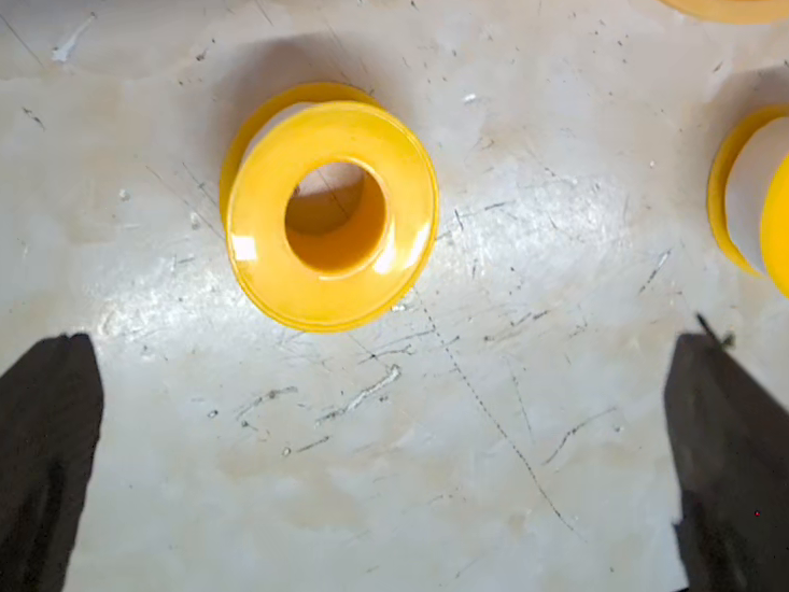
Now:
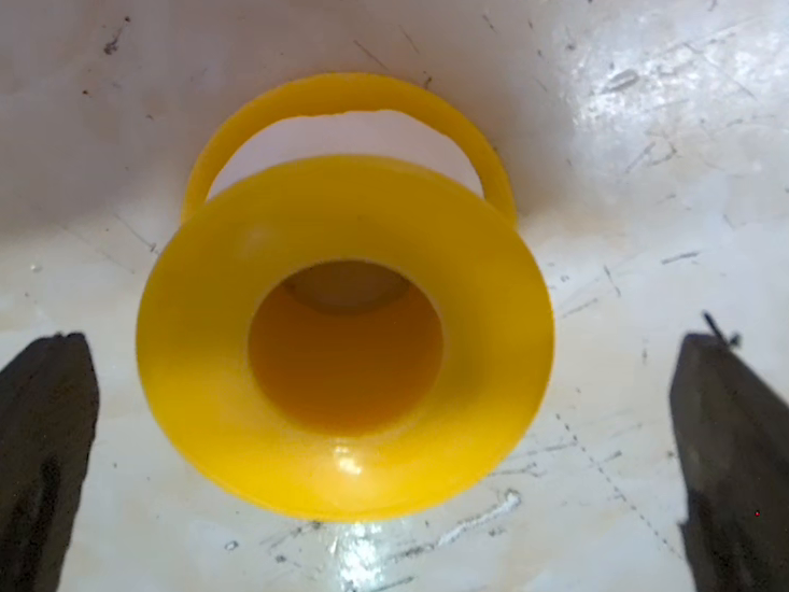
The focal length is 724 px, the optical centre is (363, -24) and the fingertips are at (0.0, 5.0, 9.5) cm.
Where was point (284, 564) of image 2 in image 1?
[246, 429]
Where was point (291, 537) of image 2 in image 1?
[254, 405]
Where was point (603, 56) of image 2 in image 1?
[460, 85]
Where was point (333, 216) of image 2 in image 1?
[340, 137]
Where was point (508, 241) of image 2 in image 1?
[421, 157]
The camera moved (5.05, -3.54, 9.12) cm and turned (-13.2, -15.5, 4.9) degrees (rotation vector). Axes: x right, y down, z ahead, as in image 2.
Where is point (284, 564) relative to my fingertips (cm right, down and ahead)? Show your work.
Match in image 1: (246, 429)
Lens distortion: small
Without the rotation = (246, 429) rotated by (13.2, 15.5, -4.9) degrees = (474, 222)
Parallax in y = 222 - 564 = -342 px
Pixels from centre = 222 - (-24) = 246 px
Depth = (focal length * move down - pixels from centre * move ahead) / parallax = (724 * (-3.54) - 246 * 9.12) / (-342) = (-2562.96 - 2243.52) / (-342) = -4806.48 / (-342) = 14.1 cm
Right of the camera: about -1.5 cm
Down from the camera: about 10.8 cm
Offset = (right, down, depth) - fingertips = (-1.5, 10.8, 14.1) - (0.0, 5.0, 9.5) = (-1.5, 5.8, 4.6) cm
Would closing now pinch that exact spot? no
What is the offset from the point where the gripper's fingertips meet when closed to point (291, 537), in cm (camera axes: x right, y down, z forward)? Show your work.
Match in image 1: (254, 405)
Lens distortion: small
Without the rotation = (254, 405) rotated by (13.2, 15.5, -4.9) degrees = (480, 203)
Parallax in y = 203 - 537 = -334 px
Pixels from centre = 203 - (-24) = 227 px
Depth = (focal length * move down - pixels from centre * move ahead) / parallax = (724 * (-3.54) - 227 * 9.12) / (-334) = (-2562.96 - 2070.24) / (-334) = -4633.2 / (-334) = 13.9 cm
Right of the camera: about -1.4 cm
Down from the camera: about 10.1 cm
Offset = (right, down, depth) - fingertips = (-1.4, 10.1, 13.9) - (0.0, 5.0, 9.5) = (-1.4, 5.1, 4.4) cm
Would closing now pinch that exact spot? no
